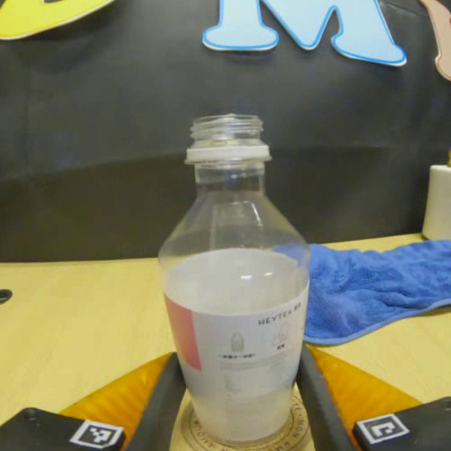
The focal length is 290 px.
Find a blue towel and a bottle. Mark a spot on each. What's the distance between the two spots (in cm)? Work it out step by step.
Blue towel: at (375, 287), depth ≈ 29.7 cm
Bottle: at (235, 251), depth ≈ 9.5 cm
Gap across the image ≈ 18.0 cm
Depth gap = 29.7 - 9.5 = 20.2 cm
Total distance = √(gap across the image² + depth gap²) = √(18.0² + 20.2²) = 27.1 cm
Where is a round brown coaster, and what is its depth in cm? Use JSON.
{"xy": [199, 439], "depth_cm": 14.1}
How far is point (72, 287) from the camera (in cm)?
36.2
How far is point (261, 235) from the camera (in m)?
0.10
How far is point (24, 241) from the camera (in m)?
0.41
